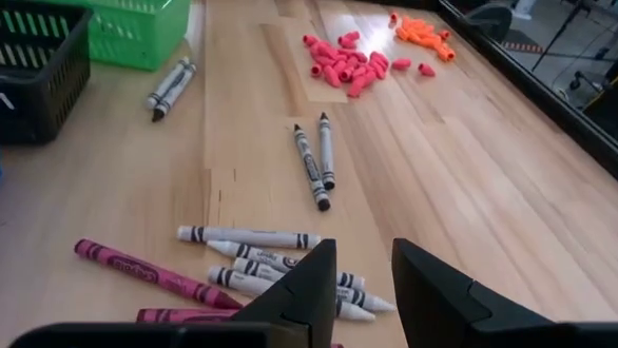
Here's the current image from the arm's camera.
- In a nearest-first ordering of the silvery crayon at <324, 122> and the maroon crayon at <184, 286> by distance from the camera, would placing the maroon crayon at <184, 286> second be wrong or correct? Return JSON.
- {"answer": "wrong"}
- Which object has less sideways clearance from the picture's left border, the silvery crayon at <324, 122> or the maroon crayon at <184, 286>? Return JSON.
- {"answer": "the maroon crayon"}
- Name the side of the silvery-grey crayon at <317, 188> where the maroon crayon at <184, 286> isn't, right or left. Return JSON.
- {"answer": "right"}
